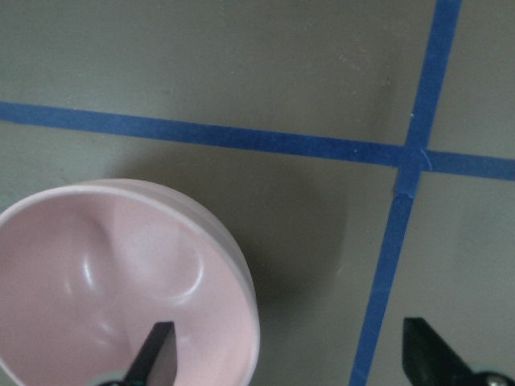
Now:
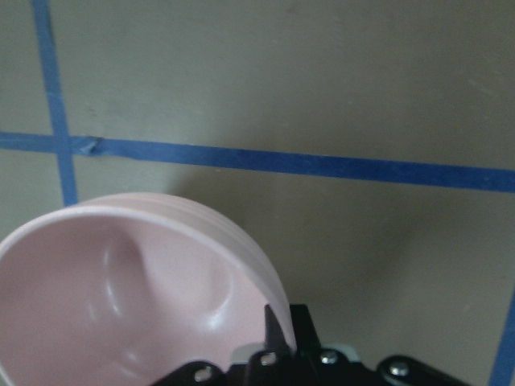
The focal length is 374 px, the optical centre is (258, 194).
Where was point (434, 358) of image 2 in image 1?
[315, 319]
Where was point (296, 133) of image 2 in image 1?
[181, 101]
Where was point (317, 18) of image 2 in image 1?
out of view
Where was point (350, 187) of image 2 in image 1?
[234, 157]
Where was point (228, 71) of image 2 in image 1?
[109, 34]
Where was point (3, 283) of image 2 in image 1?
out of view
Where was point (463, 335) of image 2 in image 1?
[338, 297]
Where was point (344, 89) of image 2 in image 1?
[225, 59]
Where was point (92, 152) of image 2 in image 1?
out of view
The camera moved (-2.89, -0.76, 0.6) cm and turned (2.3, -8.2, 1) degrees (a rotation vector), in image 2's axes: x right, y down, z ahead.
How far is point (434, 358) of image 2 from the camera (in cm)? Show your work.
Same point in image 1: (315, 319)
Lens distortion: small
Corrected for the turn = (315, 319) rotated by (-2.3, 8.2, -1) degrees = (375, 339)
Shift in x = 375 - 434 = -59 px
Pixels from centre = 375 - 258 = 117 px
Depth = (focal length * move right - pixels from centre * move ahead) / shift = (374 * (-2.89) - 117 * 0.6) / (-59) = (-1080.86 - 70.2) / (-59) = -1151.06 / (-59) = 19.5 cm
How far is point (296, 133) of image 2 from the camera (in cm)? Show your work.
Same point in image 1: (181, 101)
Lens distortion: small
Corrected for the turn = (181, 101) rotated by (-2.3, 8.2, -1) degrees = (235, 119)
Shift in x = 235 - 296 = -61 px
Pixels from centre = 235 - 258 = -23 px
Depth = (focal length * move right - pixels from centre * move ahead) / shift = (374 * (-2.89) - (-23) * 0.6) / (-61) = (-1080.86 - (-13.8)) / (-61) = -1067.06 / (-61) = 17.5 cm
